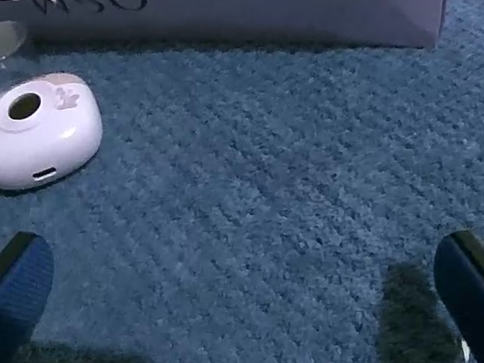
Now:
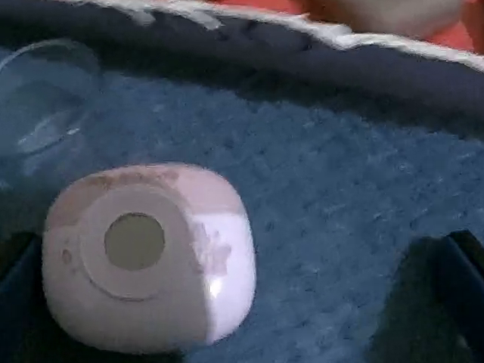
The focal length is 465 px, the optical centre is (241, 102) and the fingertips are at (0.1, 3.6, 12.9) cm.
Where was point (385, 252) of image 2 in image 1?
[202, 116]
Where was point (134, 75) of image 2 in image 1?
[57, 54]
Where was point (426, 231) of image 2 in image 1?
[232, 102]
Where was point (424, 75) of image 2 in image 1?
[222, 4]
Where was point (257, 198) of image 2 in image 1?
[120, 100]
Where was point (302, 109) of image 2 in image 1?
[158, 53]
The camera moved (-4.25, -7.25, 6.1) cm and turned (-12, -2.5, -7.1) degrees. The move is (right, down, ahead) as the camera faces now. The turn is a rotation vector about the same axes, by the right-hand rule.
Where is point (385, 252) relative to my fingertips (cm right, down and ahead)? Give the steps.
In image 1: (202, 116)
Lens distortion: noticeable, but triangulation still works here
With the camera's turn undone = (202, 116) rotated by (12, 2.5, 7.1) degrees = (227, 14)
Shift in y = 14 − 252 = -238 px
Pixels from centre = 14 − 102 = -88 px
Depth = (focal length × move down − pixels from centre × move ahead) / shift = (465 × (-7.25) − (-88) × 6.1) / (-238) = (-3371.25 − (-536.8)) / (-238) = -2834.45 / (-238) = 11.9 cm
Right of the camera ≈ 4.0 cm
Down from the camera ≈ 4.1 cm
Offset = (right, down, depth) − fingertips = (4.0, 4.1, 11.9) − (0.1, 3.6, 12.9) = (3.9, 0.5, -1.0) cm
Is that point where the fingertips would close? maybe
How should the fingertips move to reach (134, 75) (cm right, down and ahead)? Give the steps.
In image 1: (57, 54)
Lens distortion: noticeable, but triangulation still works here
With the camera's turn undone = (57, 54) rotated by (12, 2.5, 7.1) degrees = (85, -69)
Shift in y = -69 − 75 = -144 px
Pixels from centre = -69 − 102 = -171 px
Depth = (focal length × move down − pixels from centre × move ahead) / shift = (465 × (-7.25) − (-171) × 6.1) / (-144) = (-3371.25 − (-1043.1)) / (-144) = -2328.15 / (-144) = 16.2 cm
Right of the camera = (x − centre x) × depth / focal length = (134 − 241) × 16.2 / 465 = -3.7 cm
Down from the camera = (y − centre y) × depth / focal length = (75 − 102) × 16.2 / 465 = -0.9 cm
Offset = (right, down, depth) − fingertips = (-3.7, -0.9, 16.2) − (0.1, 3.6, 12.9) = (-3.8, -4.5, 3.3) cm
Is that point where the fingertips would close? no
